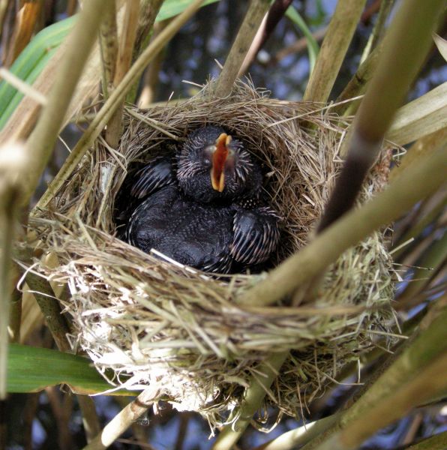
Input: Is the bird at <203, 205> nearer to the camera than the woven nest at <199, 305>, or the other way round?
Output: woven nest
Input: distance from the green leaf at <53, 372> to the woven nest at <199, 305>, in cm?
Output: 4.6
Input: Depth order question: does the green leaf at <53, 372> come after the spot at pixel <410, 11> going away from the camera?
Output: yes
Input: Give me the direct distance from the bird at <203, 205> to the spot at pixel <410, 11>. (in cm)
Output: 14.7
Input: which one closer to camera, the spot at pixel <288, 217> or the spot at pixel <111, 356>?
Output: spot at pixel <111, 356>
